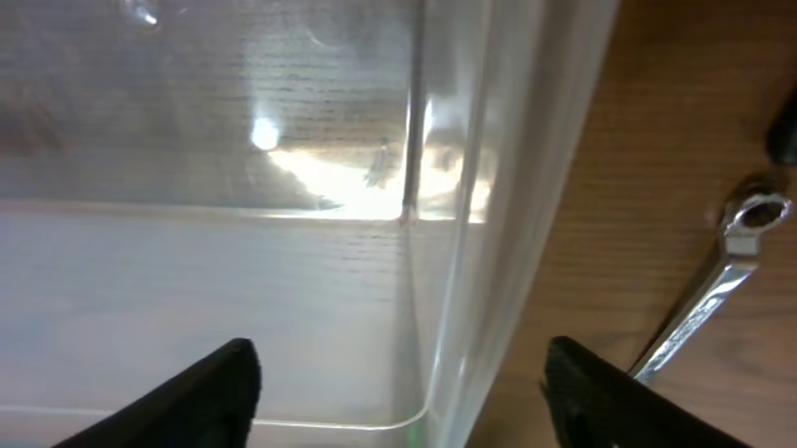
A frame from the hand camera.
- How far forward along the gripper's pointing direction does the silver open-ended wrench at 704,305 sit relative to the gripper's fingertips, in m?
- About 0.077 m.
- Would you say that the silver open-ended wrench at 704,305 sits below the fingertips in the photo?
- No.
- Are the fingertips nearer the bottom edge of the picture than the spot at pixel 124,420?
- No.
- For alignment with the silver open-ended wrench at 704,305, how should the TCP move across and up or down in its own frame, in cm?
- The gripper should go 13.8 cm right and 3.7 cm down.
